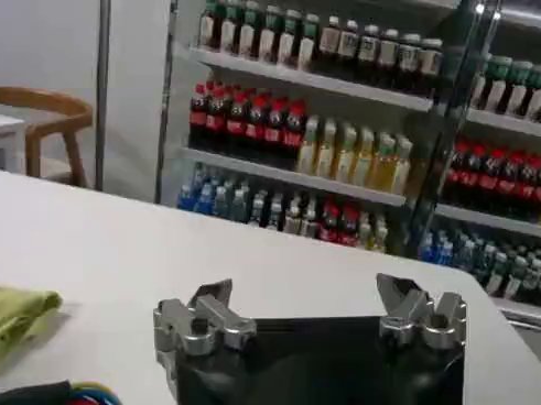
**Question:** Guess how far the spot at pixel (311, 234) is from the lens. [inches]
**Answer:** 57.3 inches

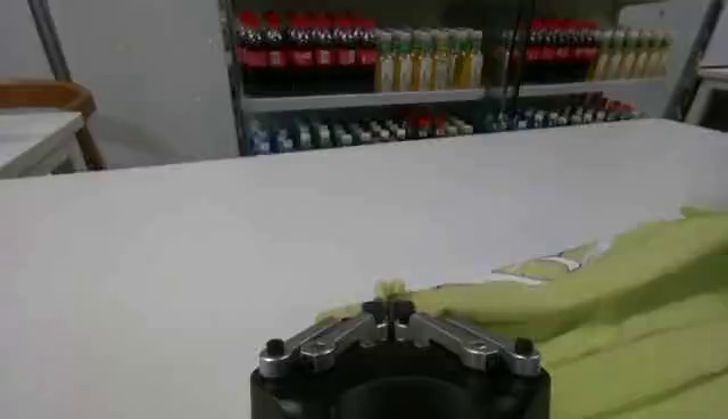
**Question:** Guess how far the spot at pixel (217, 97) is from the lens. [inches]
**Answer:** 65.4 inches

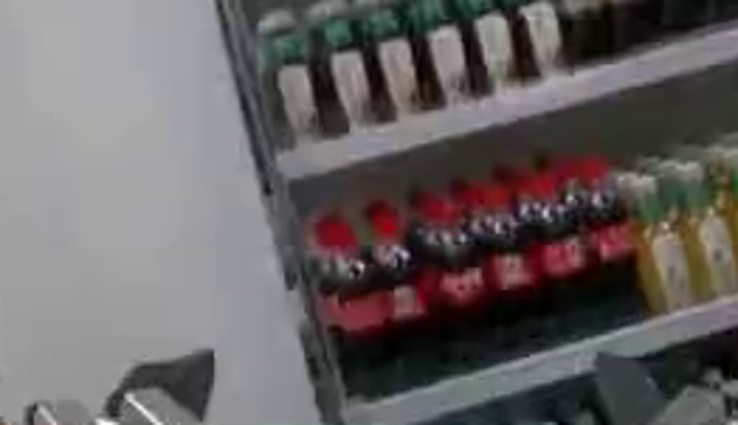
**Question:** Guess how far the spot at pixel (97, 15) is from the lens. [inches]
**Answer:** 69.7 inches

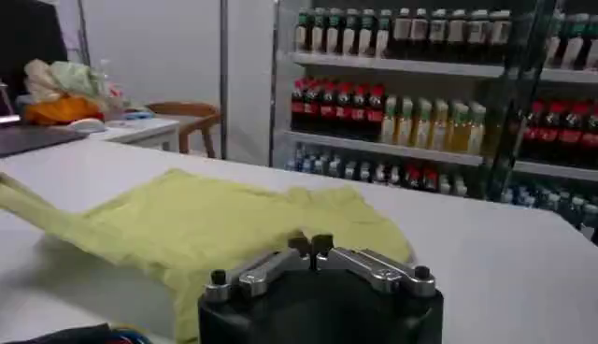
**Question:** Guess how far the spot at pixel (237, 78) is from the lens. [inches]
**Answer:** 83.3 inches

